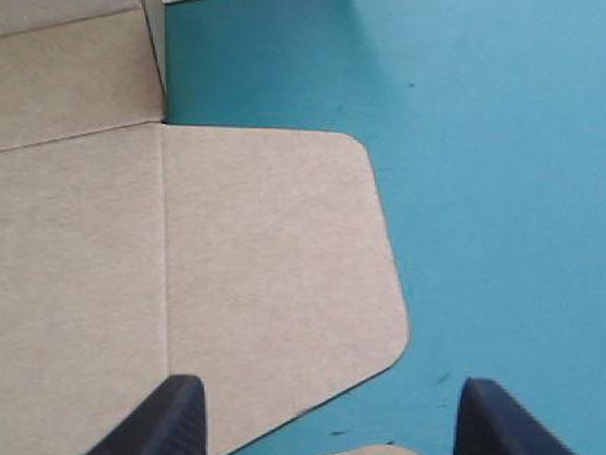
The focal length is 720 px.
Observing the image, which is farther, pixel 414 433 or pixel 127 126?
pixel 127 126

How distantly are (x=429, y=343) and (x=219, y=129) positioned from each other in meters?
0.153

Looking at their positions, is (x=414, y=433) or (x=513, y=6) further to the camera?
(x=513, y=6)

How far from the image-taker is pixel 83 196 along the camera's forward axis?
344 mm

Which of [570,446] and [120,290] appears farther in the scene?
[120,290]

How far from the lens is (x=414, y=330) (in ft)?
0.880

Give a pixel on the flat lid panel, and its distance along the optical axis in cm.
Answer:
[2, 258], 33.1 cm

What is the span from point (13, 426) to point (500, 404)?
23.0cm

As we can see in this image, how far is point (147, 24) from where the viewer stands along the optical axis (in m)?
0.373

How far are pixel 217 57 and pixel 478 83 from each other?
0.139m

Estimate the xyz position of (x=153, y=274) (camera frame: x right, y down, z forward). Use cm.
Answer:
(-6.4, 2.0, 31.0)

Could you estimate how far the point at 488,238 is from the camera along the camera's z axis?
289 mm

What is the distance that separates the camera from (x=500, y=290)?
0.907ft

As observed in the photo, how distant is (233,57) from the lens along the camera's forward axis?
1.263 feet

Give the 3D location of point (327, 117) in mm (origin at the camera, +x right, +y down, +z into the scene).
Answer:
(12, -53, 345)

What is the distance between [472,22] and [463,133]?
0.260 ft

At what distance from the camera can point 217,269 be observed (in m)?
0.303

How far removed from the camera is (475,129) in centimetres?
32.2
